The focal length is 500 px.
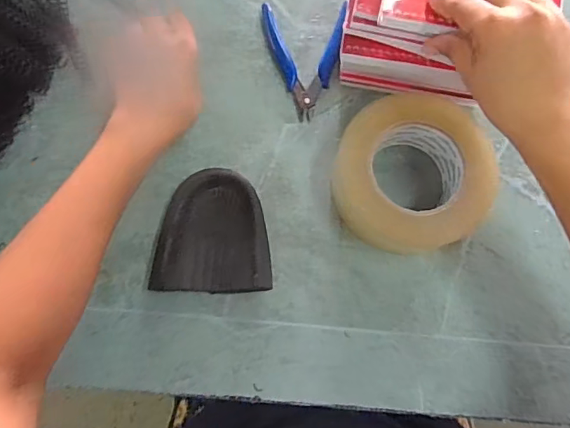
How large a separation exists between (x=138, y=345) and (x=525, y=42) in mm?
368

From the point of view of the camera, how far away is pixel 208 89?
1.552 feet

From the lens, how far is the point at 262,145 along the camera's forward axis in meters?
0.464

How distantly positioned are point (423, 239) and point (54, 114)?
1.168 feet

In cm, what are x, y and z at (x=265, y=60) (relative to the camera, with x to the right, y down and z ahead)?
(-1.9, -14.8, 48.1)

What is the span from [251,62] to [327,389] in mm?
310

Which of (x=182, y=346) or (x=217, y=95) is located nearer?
(x=182, y=346)

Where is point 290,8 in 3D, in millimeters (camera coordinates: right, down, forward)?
(6, -203, 494)

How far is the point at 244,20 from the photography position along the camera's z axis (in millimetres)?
491

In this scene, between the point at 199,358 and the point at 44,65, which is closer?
the point at 199,358

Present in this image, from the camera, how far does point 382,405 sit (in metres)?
0.422

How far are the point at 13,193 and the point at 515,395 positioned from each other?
47.8cm

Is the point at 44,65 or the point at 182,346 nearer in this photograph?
the point at 182,346

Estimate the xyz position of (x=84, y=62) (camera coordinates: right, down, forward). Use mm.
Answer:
(-192, -145, 477)

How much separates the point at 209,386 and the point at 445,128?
293mm

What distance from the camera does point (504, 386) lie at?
16.76 inches

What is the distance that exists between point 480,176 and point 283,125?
180 millimetres

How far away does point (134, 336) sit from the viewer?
1.405ft

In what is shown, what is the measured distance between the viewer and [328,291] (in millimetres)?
438

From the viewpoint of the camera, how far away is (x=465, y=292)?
440 mm

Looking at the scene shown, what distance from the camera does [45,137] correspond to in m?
0.465
